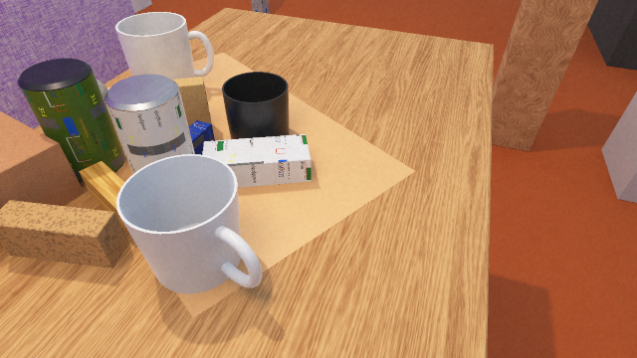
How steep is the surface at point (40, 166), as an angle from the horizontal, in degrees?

90°

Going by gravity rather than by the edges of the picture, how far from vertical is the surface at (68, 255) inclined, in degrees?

0°

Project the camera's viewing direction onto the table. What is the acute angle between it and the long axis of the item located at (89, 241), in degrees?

83°

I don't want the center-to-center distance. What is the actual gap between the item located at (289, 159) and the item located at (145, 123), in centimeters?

0.6 cm

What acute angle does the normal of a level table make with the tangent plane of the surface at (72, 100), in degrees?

0°

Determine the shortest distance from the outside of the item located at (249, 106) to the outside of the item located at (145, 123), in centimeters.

6.1 cm

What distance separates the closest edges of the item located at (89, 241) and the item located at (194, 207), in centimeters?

2.8 cm

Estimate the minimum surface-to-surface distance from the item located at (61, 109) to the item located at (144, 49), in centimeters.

11.2 cm

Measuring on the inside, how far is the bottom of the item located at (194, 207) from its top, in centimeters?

8.0 cm

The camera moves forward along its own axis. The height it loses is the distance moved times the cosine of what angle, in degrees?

49°

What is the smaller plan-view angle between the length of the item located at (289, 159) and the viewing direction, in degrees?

81°

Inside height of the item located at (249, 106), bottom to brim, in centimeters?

6.8 cm

